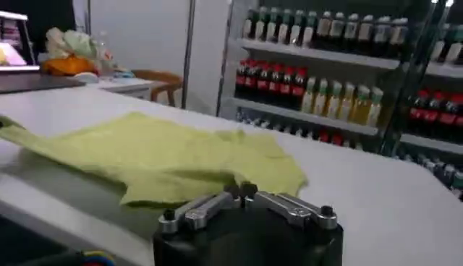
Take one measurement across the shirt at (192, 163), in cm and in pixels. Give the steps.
Real size ≈ 49.8 cm
Endpoints: (31, 150), (305, 173)
Apparent size = √((305 - 31)² + (173 - 150)²) = 275 px
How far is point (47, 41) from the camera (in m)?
1.15
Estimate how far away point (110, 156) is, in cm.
45.7
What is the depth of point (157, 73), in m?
2.04
